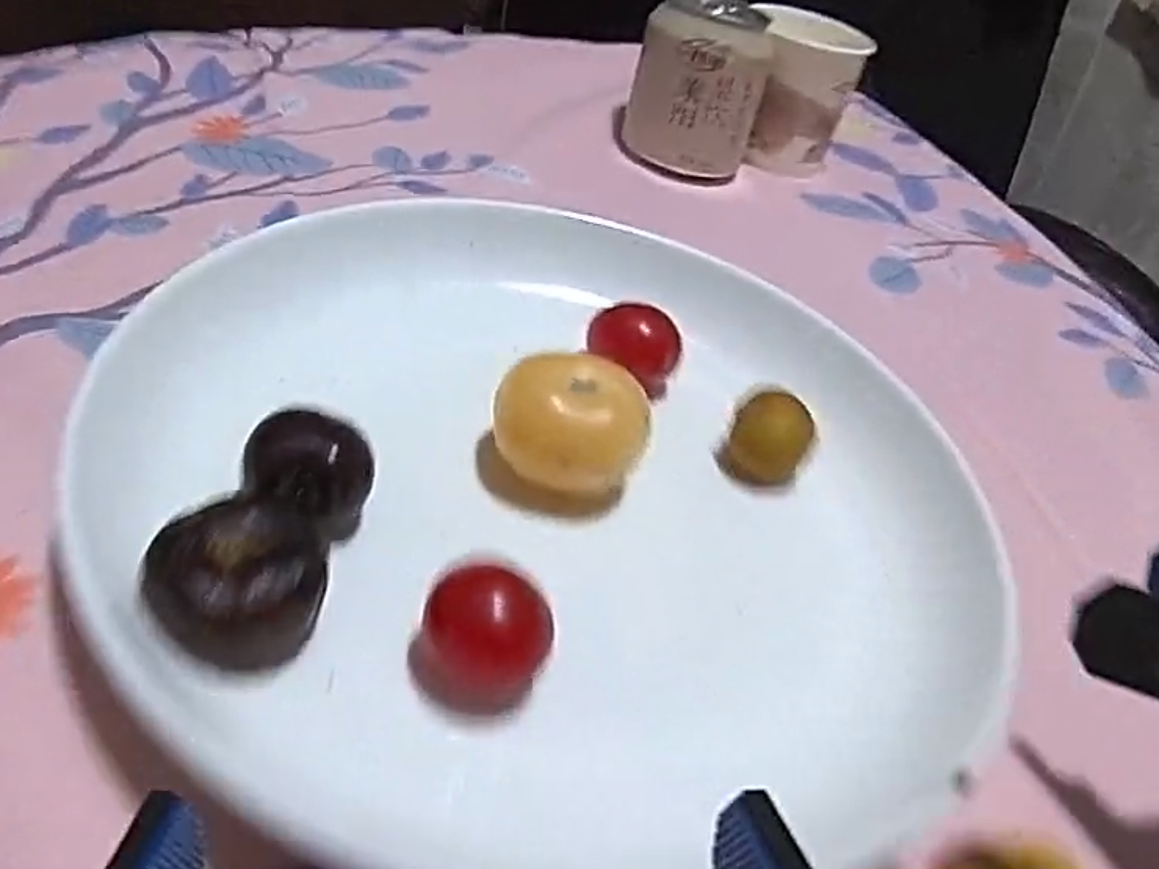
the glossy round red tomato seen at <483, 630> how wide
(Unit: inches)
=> About 1.1 inches.
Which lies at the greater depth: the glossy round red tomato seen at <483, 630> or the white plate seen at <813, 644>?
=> Looks like the white plate.
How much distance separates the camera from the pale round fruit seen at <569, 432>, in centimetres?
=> Roughly 24.9 centimetres.
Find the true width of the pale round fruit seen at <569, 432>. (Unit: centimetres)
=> My estimate is 4.2 centimetres.
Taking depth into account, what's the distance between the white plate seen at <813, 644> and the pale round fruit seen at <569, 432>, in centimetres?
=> The distance is about 8.8 centimetres.
